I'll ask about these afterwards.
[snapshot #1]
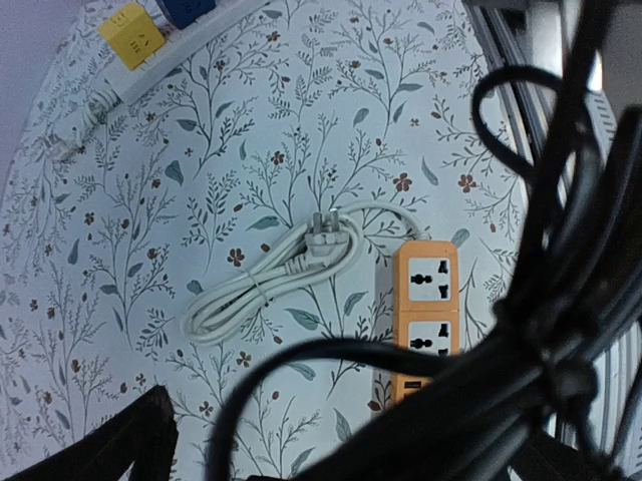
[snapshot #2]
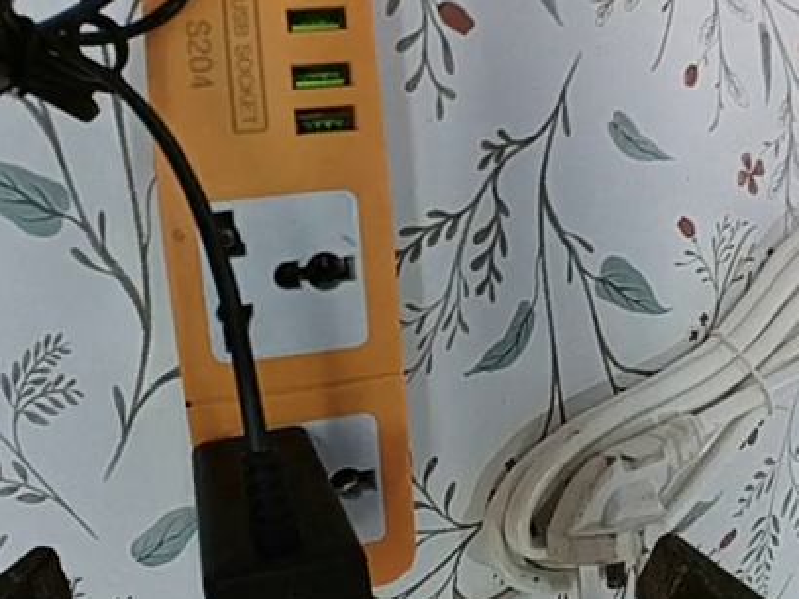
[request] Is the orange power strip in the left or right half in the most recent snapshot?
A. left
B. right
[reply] A. left
